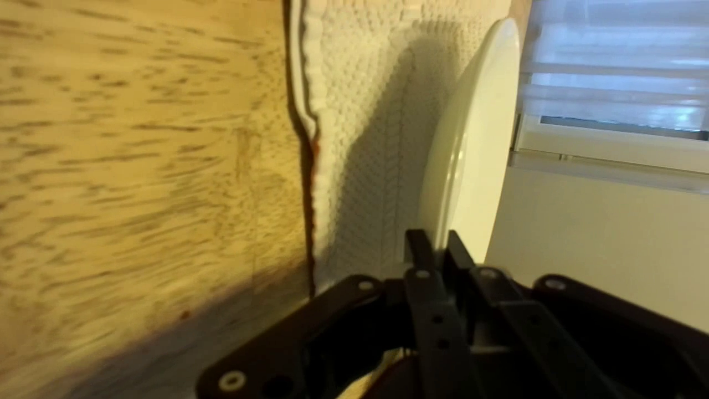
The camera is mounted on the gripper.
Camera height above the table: 9.3 cm.
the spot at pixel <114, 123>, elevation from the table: 0.0 cm.
